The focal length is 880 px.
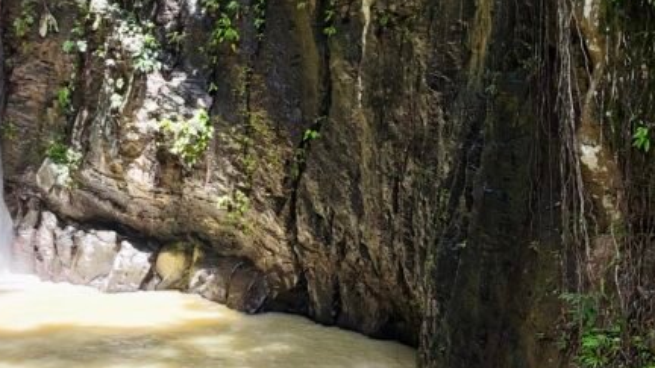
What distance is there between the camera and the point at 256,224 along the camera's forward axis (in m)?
11.3

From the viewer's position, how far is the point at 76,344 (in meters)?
9.24

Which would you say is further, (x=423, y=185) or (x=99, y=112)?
(x=99, y=112)

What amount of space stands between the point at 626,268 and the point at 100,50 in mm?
9589

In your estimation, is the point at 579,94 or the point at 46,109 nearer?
the point at 579,94

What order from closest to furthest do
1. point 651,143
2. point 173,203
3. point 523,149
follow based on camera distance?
point 651,143
point 523,149
point 173,203

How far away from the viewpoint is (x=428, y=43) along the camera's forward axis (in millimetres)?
8653

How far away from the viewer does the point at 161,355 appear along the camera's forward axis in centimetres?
904

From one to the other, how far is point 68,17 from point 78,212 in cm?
290

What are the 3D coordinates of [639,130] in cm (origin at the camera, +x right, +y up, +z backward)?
(137, 24, -414)

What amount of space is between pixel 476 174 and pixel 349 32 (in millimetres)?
4485

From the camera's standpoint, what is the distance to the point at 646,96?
417 cm

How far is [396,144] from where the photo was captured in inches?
364

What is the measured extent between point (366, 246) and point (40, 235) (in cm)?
555

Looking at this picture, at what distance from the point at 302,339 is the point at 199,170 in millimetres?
2873

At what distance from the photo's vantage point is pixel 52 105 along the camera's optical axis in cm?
1287

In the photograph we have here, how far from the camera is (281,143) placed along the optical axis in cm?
1094

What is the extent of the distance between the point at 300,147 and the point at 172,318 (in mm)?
2624

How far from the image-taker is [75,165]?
1248 centimetres

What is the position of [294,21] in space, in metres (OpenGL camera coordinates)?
(-0.42, 1.98, -10.78)

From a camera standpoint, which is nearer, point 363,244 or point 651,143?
point 651,143

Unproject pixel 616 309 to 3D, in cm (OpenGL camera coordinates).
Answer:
(130, -57, -421)

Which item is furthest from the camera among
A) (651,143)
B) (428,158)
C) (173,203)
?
(173,203)
